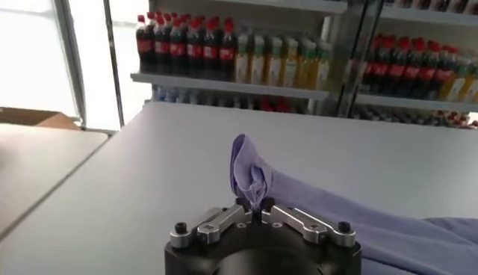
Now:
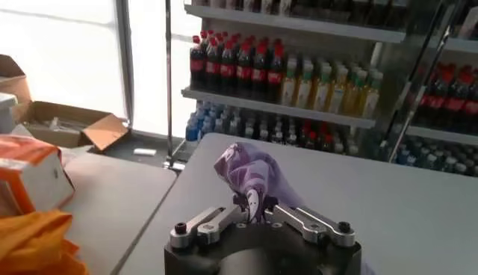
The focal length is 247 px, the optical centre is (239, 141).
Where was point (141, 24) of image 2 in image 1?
[84, 11]
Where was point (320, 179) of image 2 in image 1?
[267, 133]
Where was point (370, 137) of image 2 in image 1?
[325, 109]
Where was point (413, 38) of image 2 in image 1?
[354, 8]
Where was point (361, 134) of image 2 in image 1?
[318, 108]
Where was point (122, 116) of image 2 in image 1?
[73, 114]
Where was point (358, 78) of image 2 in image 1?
[308, 49]
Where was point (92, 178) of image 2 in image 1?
[4, 146]
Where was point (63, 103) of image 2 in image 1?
[0, 105]
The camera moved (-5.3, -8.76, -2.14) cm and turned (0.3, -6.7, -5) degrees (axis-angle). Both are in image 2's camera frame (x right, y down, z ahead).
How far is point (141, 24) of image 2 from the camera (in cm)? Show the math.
In image 1: (84, 11)
Lens distortion: small
Without the rotation = (84, 11) rotated by (-0.3, 6.7, 5) degrees = (133, 9)
Parallax in y = 9 - 24 = -15 px
Pixels from centre = 9 - 141 = -132 px
Depth = (focal length · move down - pixels from centre · move ahead) / parallax = (247 · (-8.76) - (-132) · (-2.14)) / (-15) = (-2163.72 - 282.48) / (-15) = -2446.2 / (-15) = 163.1 cm
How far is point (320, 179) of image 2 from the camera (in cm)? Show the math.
In image 1: (267, 133)
Lens distortion: small
Without the rotation = (267, 133) rotated by (-0.3, 6.7, 5) degrees = (297, 138)
Parallax in y = 138 - 179 = -41 px
Pixels from centre = 138 - 141 = -3 px
Depth = (focal length · move down - pixels from centre · move ahead) / parallax = (247 · (-8.76) - (-3) · (-2.14)) / (-41) = (-2163.72 - 6.42) / (-41) = -2170.14 / (-41) = 52.9 cm
